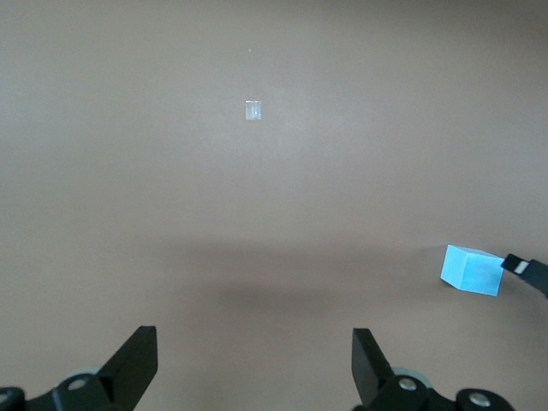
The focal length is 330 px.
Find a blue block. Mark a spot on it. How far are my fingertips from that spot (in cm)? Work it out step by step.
Where the fingertips would meet: at (255, 334), depth ≈ 16.4 cm
Blue block: at (471, 270), depth ≈ 50.9 cm
Forward = object depth - fingertip depth = 50.9 - 16.4 = 34.5 cm
Right of the fingertips ≈ 31.1 cm
Down from the fingertips ≈ 3.2 cm
Straight-line distance = sqrt(forward^2 + right^2 + down^2) = sqrt(34.5^2 + 31.1^2 + 3.2^2) = 46.6 cm
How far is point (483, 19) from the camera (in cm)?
51.2
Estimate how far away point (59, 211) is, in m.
0.552
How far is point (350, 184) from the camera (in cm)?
54.7
